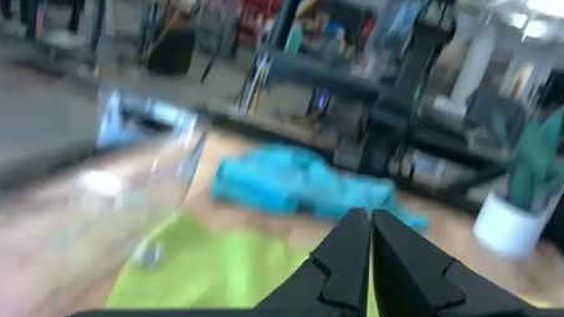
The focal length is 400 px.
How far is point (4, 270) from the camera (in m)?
0.26
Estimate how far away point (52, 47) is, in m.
3.12
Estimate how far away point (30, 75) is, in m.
2.55
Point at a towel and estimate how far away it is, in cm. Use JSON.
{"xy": [277, 180], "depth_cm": 51.3}
